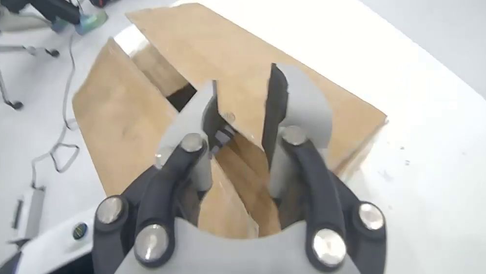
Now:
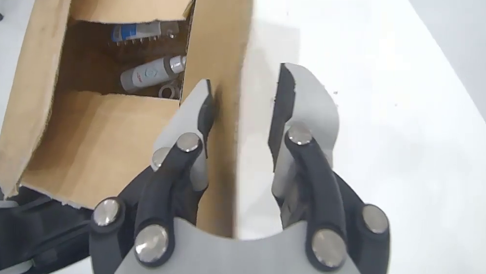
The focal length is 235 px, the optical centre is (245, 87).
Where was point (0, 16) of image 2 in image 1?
[20, 105]
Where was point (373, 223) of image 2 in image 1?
on the gripper
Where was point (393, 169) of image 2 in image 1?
[479, 219]
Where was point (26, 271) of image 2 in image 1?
out of view
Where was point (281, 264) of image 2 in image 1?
on the gripper
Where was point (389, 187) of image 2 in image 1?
[482, 240]
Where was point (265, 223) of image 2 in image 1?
out of view
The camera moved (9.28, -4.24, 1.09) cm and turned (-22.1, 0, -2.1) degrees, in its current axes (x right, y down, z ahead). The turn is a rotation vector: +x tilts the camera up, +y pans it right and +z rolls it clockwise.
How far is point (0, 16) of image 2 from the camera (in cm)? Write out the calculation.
Same point in image 1: (20, 105)
Lens distortion: too large to triangulate
Depth by eye ≈ 152.1 cm
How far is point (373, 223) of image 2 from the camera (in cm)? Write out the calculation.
Same point in image 1: it moves with the camera, so can't triangulate
Depth by eye ≈ 6.6 cm
